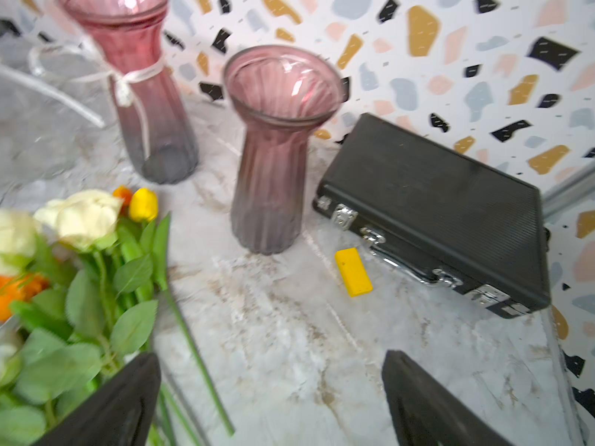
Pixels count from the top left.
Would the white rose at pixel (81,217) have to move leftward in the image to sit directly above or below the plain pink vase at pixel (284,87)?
No.
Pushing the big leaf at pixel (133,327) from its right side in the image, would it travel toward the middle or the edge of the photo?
The edge.
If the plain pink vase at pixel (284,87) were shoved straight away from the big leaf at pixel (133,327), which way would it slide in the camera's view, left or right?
Right.
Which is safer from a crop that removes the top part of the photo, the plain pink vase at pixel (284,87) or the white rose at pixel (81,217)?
The white rose.
